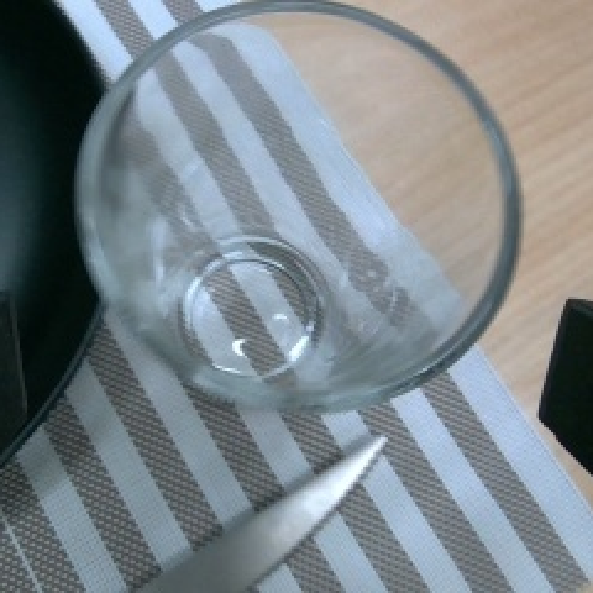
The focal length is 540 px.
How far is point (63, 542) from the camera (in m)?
0.166
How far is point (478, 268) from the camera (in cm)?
8.4
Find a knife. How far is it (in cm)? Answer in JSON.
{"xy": [245, 554], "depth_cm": 16.3}
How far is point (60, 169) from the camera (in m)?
0.178
